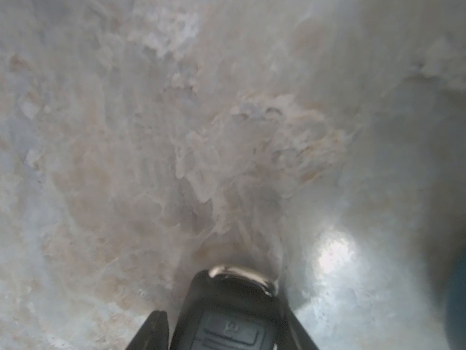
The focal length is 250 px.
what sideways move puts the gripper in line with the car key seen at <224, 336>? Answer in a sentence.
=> Measured left/right from the fingertips, the car key seen at <224, 336> sits 0.1 cm to the right.
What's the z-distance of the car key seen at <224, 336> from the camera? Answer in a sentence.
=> Relative to the camera, the car key seen at <224, 336> sits at a depth of 8.1 cm.
